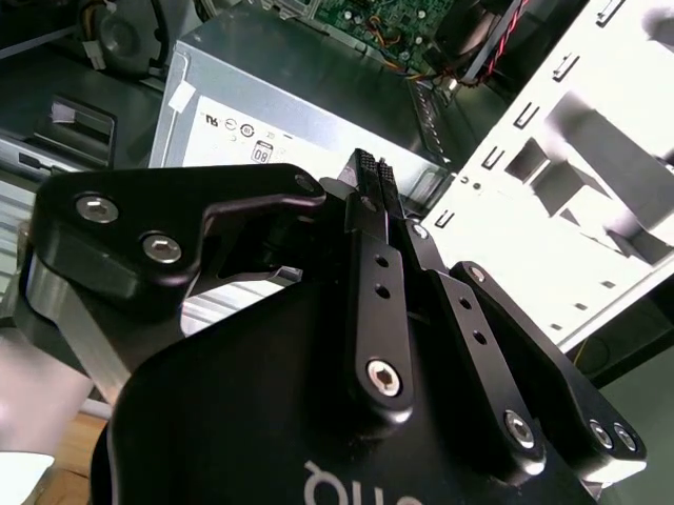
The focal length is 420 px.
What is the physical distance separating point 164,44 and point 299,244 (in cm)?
28.2

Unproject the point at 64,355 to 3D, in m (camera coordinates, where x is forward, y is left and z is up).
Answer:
(0.086, 0.056, -0.022)

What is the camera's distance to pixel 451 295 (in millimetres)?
102

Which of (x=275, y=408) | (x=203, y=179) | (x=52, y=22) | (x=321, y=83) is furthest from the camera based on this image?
(x=52, y=22)

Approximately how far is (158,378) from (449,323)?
61 mm

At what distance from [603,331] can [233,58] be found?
1.909 m

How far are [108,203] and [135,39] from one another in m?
0.307

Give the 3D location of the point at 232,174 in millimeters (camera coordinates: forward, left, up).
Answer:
(105, 26, 19)

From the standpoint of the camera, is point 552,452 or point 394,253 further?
point 394,253

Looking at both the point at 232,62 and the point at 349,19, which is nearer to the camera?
the point at 232,62

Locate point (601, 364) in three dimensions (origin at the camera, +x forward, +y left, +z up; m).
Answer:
(1.788, -1.156, -0.493)

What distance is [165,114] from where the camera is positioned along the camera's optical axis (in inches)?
7.82

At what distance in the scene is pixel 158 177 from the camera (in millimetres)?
91

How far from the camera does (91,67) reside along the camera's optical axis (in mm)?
321

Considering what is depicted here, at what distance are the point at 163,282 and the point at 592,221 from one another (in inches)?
17.12

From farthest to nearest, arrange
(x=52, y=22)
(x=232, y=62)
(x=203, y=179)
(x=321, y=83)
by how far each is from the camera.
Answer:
(x=52, y=22), (x=321, y=83), (x=232, y=62), (x=203, y=179)

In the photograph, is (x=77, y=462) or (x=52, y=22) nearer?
(x=52, y=22)

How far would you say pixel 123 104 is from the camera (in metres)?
0.308

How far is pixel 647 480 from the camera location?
1.638m

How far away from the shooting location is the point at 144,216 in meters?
0.080

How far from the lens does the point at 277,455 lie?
59 mm

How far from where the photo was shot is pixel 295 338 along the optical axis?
7.8 cm

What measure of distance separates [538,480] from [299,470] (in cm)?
4.7
